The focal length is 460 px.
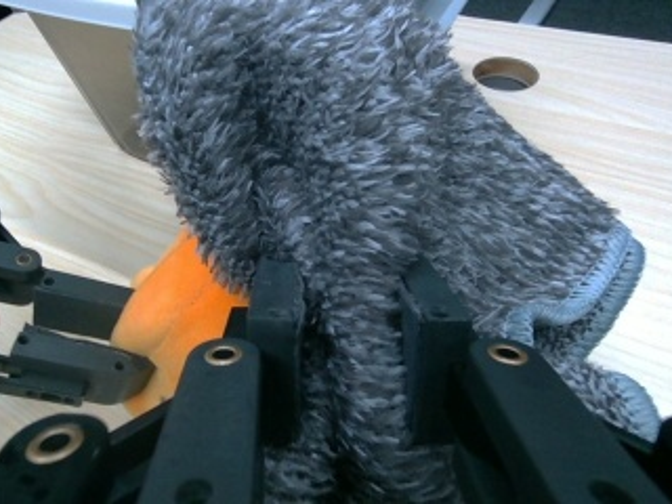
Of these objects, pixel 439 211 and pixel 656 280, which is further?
pixel 656 280

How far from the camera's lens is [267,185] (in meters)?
0.09

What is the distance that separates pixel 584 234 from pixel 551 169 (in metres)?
0.02

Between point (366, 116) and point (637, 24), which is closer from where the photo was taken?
point (366, 116)

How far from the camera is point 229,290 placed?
103 millimetres

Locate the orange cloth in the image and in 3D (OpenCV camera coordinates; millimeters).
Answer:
(181, 305), at (-40, 14, 115)

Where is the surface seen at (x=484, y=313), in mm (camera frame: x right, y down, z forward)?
(32, 13, 102)

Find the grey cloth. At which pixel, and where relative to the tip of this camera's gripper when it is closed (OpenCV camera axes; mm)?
[360,200], offset (5, -16, -27)

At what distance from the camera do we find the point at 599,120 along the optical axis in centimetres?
33.4

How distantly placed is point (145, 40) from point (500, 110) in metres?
0.31

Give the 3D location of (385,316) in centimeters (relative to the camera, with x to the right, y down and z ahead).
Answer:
(0.9, 1.2, 8.7)

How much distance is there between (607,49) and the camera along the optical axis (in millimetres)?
389

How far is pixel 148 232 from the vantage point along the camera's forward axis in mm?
287

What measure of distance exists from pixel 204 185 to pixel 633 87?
379mm

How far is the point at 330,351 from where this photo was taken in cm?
8.7

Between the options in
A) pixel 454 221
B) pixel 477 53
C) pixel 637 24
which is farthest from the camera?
pixel 637 24

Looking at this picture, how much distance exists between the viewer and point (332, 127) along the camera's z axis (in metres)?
0.09

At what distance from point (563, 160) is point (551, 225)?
0.752ft

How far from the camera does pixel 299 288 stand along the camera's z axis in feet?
0.27
